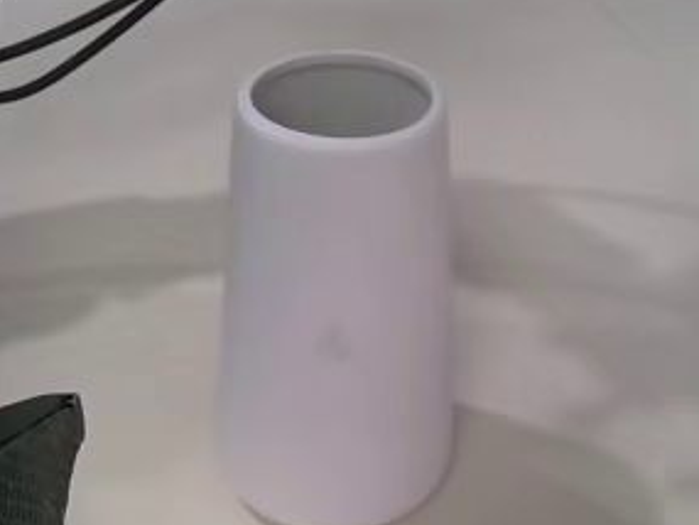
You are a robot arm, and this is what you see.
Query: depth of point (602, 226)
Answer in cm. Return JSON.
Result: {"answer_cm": 45}
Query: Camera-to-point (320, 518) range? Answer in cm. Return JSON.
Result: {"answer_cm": 29}
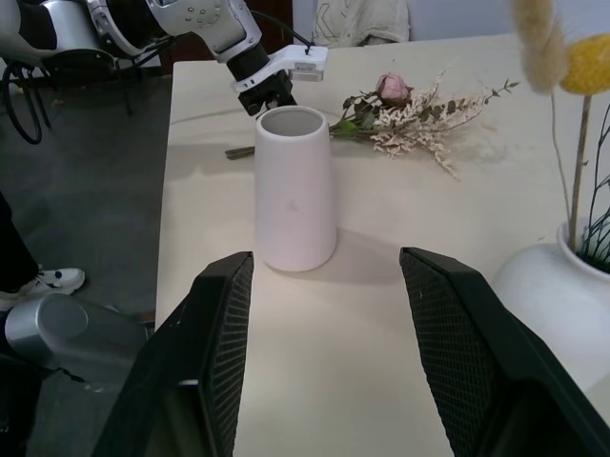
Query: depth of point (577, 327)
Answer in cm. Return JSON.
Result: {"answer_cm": 21}
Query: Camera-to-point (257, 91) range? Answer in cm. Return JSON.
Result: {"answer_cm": 43}
